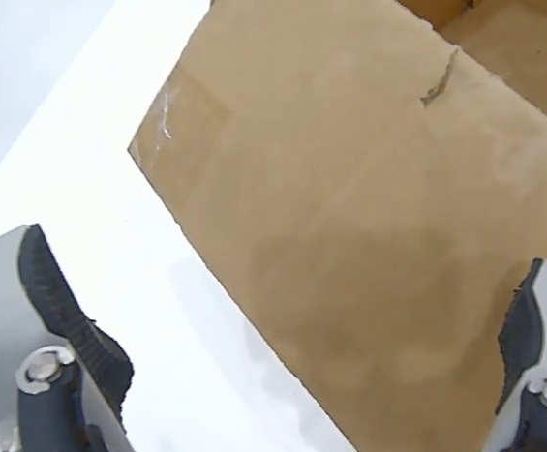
Compute the depth of the spot at (434, 12) in camera coordinates. Give it in inches. A rough figure will do.
Answer:
12
Estimate how far from the lens the spot at (118, 193) is. Give it in inches. A rough figure will do.
Answer:
13
How far off is the spot at (267, 315) from whoever took this picture? Give it in inches. A rough figure will do.
Answer:
6
